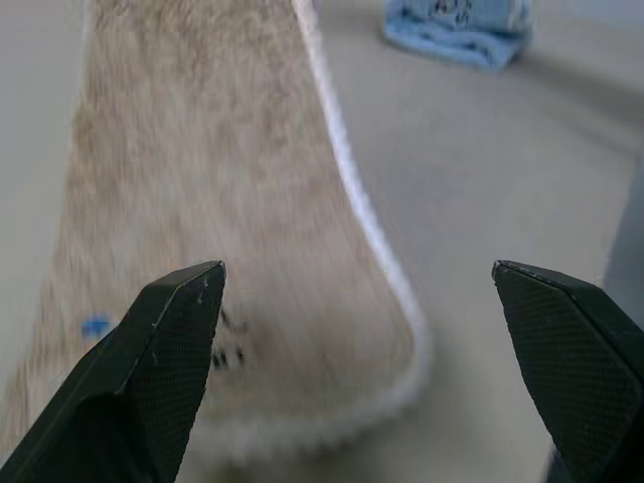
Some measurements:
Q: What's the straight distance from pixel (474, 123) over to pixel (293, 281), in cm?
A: 20.3cm or so.
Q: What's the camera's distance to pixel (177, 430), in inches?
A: It's 2.8in away.
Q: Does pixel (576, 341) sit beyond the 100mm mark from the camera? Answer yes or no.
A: No
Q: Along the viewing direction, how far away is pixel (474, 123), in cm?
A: Roughly 29.0cm from the viewpoint.
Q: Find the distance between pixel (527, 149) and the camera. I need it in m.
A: I'd say 0.270m.
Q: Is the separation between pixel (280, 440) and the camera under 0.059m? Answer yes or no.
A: No
